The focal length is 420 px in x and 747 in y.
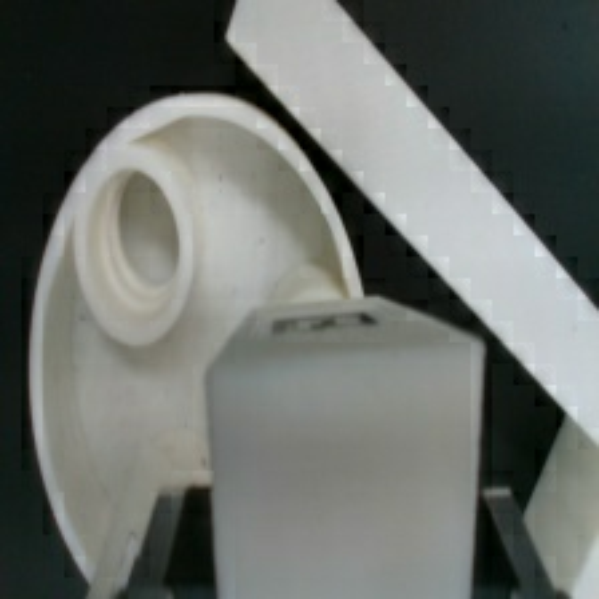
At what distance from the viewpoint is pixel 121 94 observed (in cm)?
14.4

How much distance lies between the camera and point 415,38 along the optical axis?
0.15m

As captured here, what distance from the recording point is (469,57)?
15.1 cm

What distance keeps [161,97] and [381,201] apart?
7.8 centimetres

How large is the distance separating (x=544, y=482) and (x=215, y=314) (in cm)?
13.4

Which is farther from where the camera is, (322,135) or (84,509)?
(84,509)

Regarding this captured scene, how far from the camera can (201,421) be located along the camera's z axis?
0.16 meters

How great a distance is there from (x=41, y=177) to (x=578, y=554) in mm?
201

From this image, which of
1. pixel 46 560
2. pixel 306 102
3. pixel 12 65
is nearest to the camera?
pixel 306 102

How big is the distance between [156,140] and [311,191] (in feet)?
0.17

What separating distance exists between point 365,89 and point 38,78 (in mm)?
108

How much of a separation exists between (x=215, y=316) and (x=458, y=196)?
0.08 m

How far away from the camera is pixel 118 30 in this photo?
0.14 m

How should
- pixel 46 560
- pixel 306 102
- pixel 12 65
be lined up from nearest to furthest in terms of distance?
pixel 306 102, pixel 12 65, pixel 46 560

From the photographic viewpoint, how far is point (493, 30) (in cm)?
15.1

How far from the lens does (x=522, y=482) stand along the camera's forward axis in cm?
17.7

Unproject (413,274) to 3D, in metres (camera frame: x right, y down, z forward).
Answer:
(0.042, -0.004, 0.161)

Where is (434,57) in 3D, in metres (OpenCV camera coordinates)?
(0.046, -0.047, 0.150)

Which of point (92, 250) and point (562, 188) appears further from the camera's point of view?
point (562, 188)

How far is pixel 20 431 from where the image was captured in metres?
0.16

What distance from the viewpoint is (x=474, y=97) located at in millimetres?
153

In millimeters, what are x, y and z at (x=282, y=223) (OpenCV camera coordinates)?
(-8, -14, 149)
